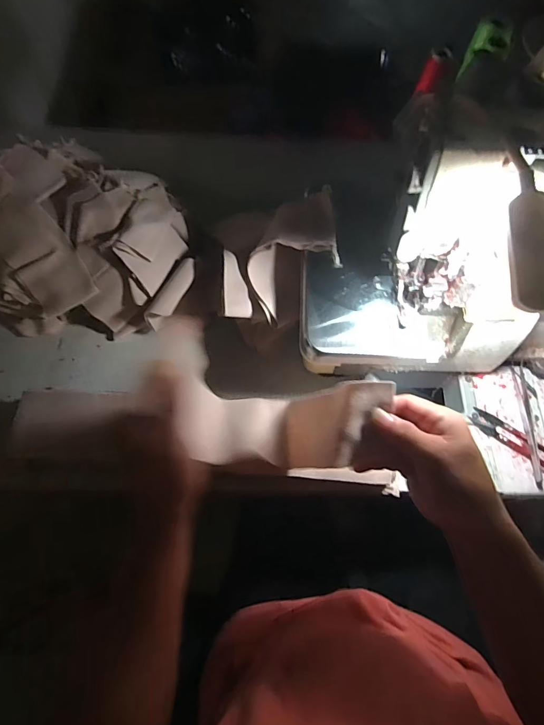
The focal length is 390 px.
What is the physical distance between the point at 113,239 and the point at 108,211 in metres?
0.040

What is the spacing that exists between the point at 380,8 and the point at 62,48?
5.463ft

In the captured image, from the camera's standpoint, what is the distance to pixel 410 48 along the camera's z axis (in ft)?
6.218

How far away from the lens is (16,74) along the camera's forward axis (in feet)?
4.251

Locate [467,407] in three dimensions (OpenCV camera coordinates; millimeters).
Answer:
(225, 51, 435)

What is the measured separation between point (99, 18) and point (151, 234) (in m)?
1.915

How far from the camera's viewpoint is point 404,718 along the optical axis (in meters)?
0.271

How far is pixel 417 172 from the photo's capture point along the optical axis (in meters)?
0.274

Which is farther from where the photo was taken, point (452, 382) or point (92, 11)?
point (92, 11)

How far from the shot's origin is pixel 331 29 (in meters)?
2.187

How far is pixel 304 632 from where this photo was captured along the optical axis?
391 millimetres

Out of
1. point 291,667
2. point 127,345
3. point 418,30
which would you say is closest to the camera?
point 291,667

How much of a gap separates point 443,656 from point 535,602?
17.8 centimetres

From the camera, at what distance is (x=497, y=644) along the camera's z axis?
0.278 meters

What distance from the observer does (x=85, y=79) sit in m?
1.692

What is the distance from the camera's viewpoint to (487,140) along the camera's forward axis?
0.870ft

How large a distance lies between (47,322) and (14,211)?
122mm

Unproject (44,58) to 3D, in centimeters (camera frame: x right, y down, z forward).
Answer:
(-78.6, -105.2, 140.5)

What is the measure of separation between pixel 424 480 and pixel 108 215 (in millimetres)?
408

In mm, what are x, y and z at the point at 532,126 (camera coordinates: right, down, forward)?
(208, -189, 305)

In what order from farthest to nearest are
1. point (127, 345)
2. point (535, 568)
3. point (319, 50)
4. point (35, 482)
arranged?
point (319, 50) → point (127, 345) → point (35, 482) → point (535, 568)

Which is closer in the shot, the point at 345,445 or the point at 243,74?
the point at 345,445

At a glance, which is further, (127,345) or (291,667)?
(127,345)
